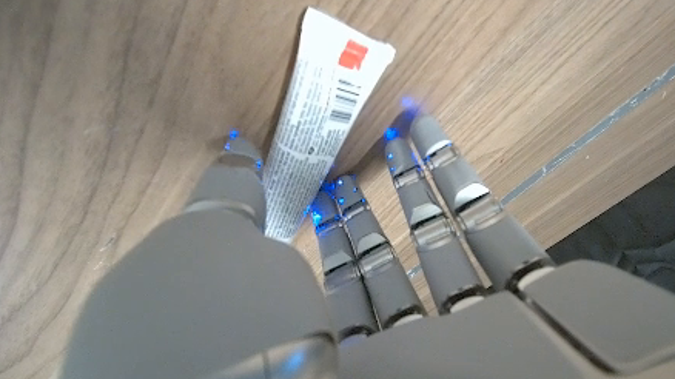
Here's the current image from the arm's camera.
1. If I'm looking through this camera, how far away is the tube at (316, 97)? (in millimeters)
138 mm
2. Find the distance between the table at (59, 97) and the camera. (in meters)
0.114 m
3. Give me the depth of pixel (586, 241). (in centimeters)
46.3 cm
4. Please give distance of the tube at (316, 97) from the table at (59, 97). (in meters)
0.081 m
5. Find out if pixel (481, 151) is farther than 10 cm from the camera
Yes
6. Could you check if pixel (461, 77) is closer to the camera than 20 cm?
Yes
